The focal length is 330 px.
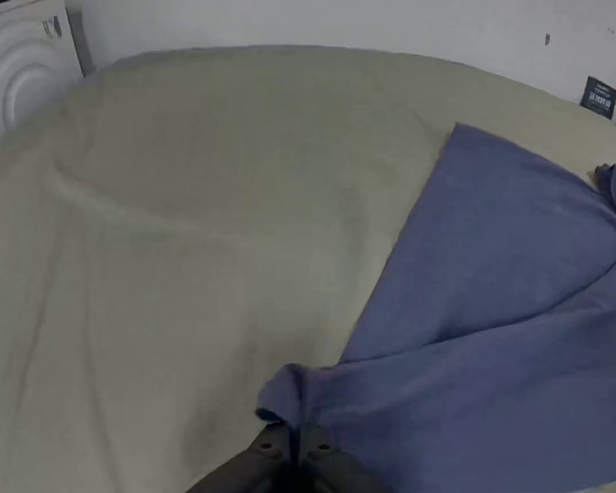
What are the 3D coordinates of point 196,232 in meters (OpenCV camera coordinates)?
(-0.082, -0.012, 0.233)

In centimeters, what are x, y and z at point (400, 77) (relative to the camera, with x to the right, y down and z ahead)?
(18.7, -34.8, 59.5)

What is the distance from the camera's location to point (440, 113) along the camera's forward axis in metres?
0.44

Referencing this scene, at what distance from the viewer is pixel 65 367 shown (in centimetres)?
15.1

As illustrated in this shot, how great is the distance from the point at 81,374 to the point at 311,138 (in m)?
0.30

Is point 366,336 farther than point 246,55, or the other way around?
point 246,55

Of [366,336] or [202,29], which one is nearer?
[366,336]

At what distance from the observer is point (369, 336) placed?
176mm

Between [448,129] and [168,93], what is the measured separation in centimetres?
45.0

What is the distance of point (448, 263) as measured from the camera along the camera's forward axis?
0.717 ft

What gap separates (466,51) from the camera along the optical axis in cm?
87.5

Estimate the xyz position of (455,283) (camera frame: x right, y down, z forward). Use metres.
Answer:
(0.100, 0.023, 0.206)

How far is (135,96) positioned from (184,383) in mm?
565

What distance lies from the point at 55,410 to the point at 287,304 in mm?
155

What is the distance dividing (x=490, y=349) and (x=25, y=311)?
316mm

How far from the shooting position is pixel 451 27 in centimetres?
83.1

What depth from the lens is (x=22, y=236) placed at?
0.23m

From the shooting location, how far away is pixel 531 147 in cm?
39.2

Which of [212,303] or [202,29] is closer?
[212,303]

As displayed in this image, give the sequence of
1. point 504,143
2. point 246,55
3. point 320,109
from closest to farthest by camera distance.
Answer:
point 504,143
point 320,109
point 246,55

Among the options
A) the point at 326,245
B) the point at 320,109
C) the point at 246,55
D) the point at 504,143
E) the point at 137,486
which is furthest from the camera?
the point at 246,55

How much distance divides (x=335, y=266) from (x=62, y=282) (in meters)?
0.20

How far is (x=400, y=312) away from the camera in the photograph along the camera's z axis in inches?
7.45
